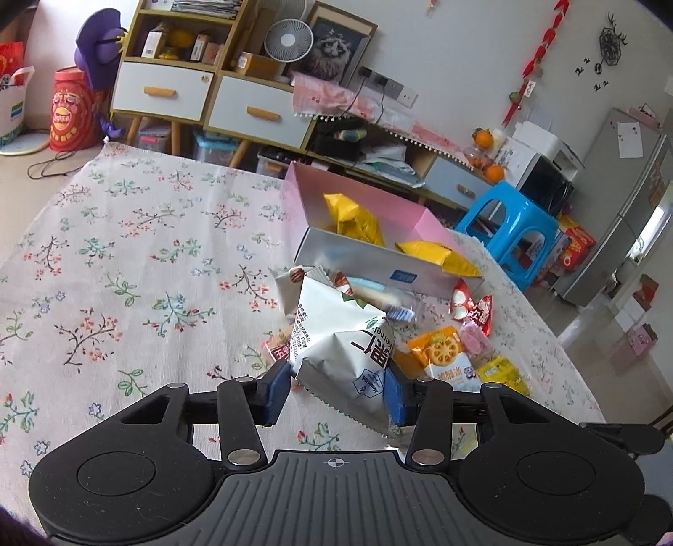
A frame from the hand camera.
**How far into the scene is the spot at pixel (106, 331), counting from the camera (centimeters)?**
17.7

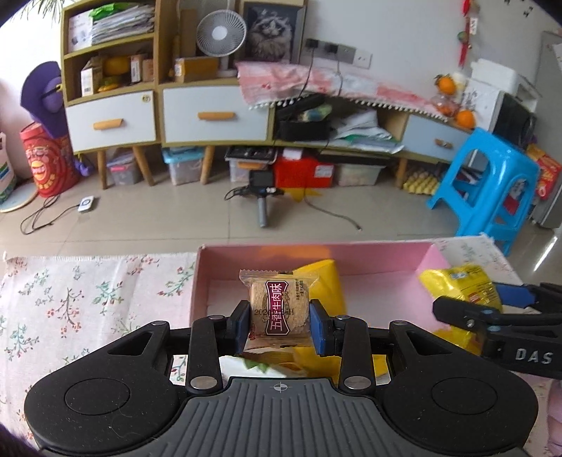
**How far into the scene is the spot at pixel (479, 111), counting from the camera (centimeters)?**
90.5

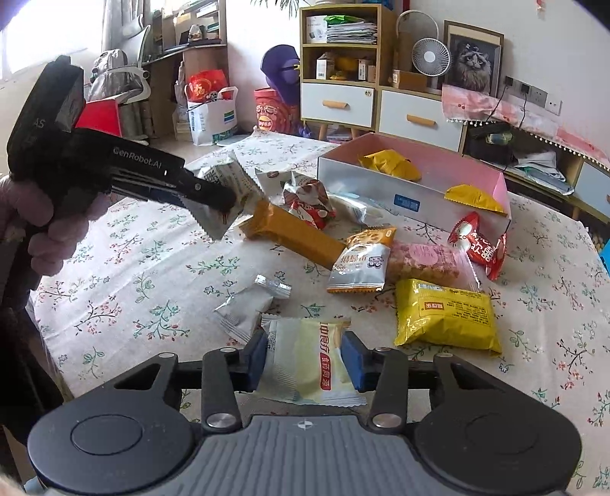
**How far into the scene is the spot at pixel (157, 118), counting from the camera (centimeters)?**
187.6

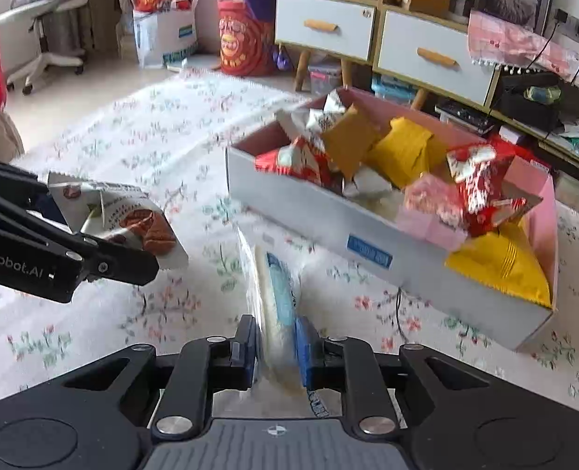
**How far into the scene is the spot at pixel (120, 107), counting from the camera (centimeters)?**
42.1

